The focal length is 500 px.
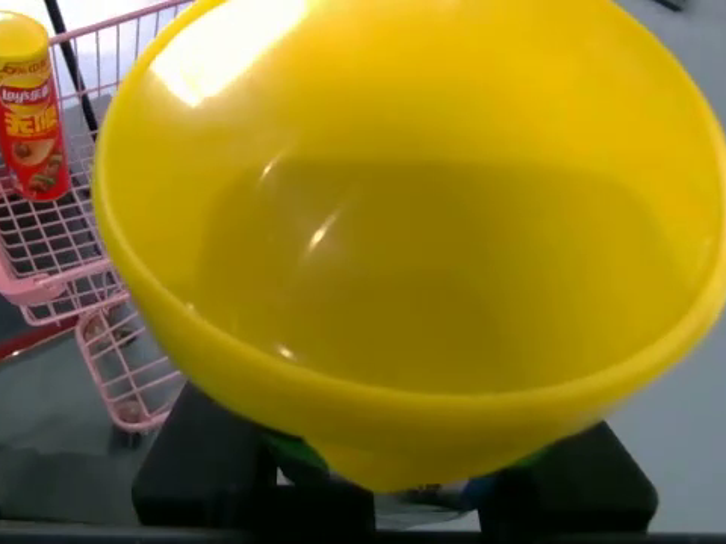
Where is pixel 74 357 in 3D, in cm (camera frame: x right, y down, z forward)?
(-62.6, 18.6, 102.0)

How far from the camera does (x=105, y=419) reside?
99.9 cm

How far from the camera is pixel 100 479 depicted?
953 millimetres

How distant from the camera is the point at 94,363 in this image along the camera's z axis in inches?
39.87

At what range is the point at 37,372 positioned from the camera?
3.252ft

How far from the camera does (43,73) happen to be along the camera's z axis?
444 mm

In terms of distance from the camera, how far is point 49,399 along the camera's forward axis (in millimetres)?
982

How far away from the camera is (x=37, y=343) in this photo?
0.982 meters

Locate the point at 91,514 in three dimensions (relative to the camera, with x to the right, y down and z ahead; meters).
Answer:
(-0.534, 0.478, 0.923)

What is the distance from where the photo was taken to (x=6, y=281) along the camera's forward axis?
1.295 ft

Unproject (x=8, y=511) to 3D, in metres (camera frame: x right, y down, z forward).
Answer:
(-0.682, 0.461, 0.889)

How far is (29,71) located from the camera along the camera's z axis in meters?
0.432
